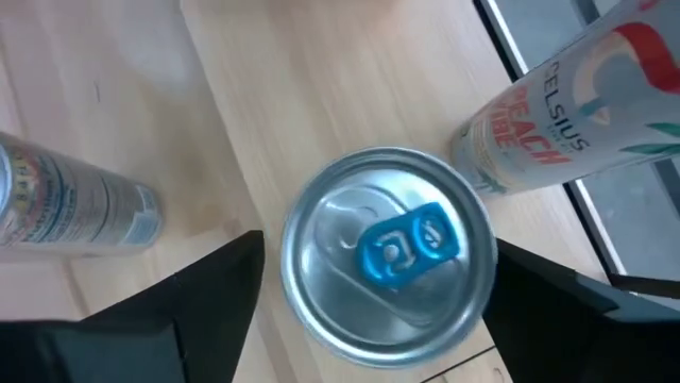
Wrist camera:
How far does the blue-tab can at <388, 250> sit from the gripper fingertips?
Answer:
Right now, the blue-tab can at <388, 250> is 2.7 cm from the gripper tips.
